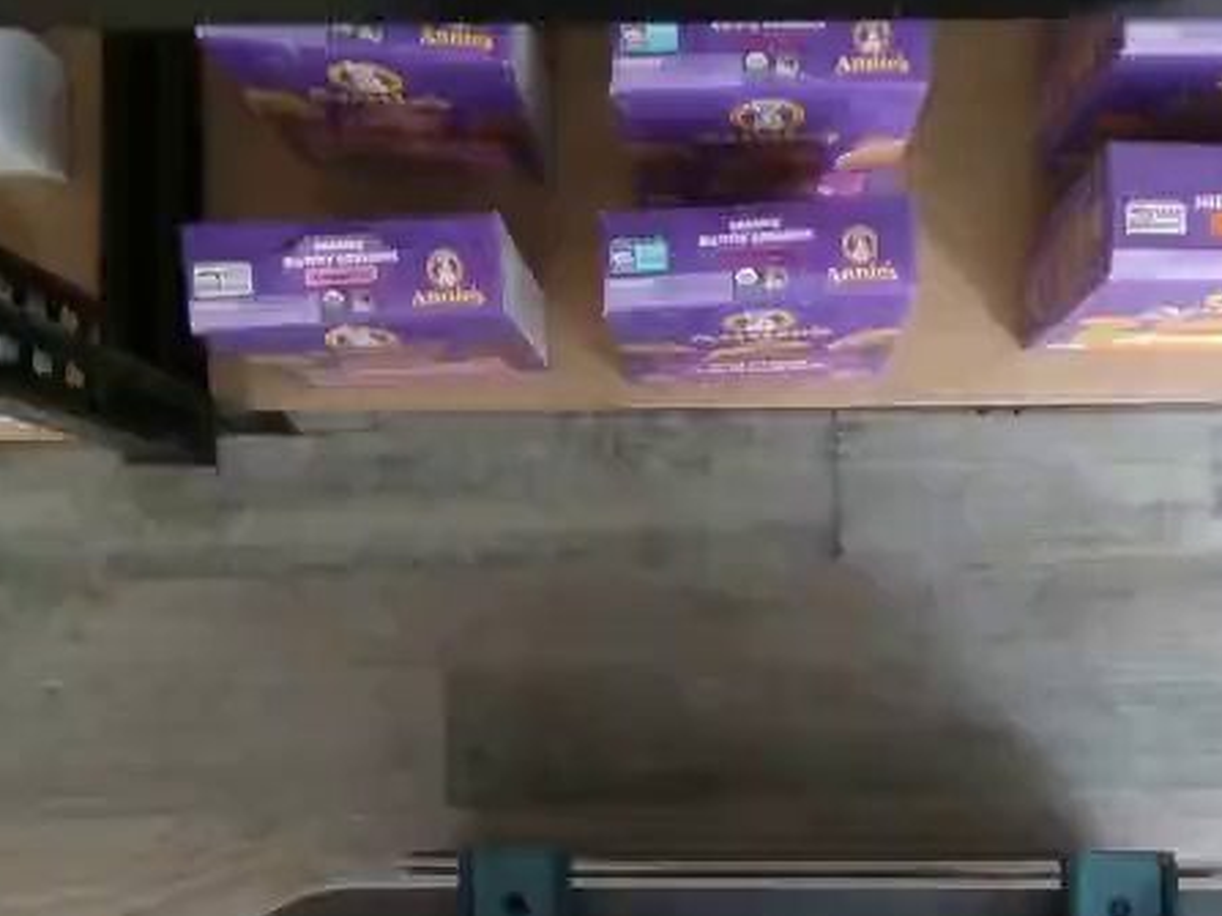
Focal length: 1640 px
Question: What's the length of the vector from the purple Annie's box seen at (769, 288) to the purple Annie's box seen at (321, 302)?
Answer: 196 mm

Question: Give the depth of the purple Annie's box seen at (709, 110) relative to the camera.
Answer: 740 mm

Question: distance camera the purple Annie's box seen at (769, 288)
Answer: 720 mm

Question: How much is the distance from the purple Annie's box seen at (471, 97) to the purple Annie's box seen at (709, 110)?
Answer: 119 mm

